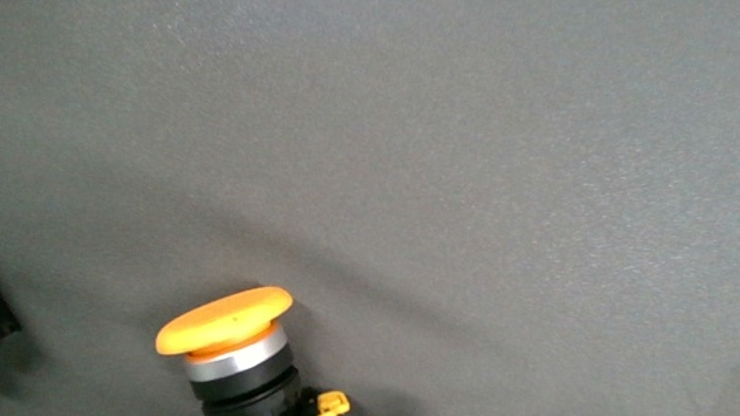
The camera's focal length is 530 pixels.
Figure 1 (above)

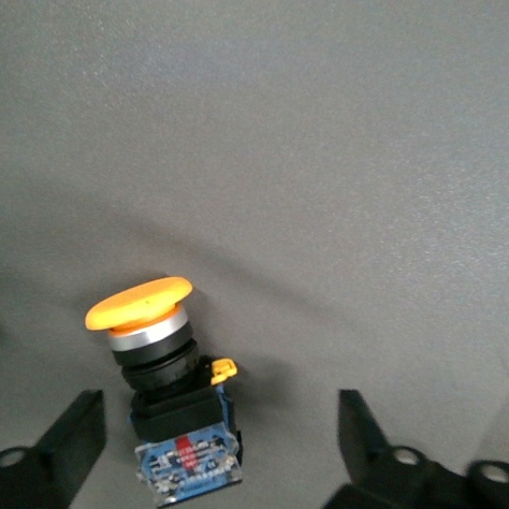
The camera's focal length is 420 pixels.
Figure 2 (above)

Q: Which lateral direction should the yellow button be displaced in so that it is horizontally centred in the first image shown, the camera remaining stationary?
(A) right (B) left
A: A
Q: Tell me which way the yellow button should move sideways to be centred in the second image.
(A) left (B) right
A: B
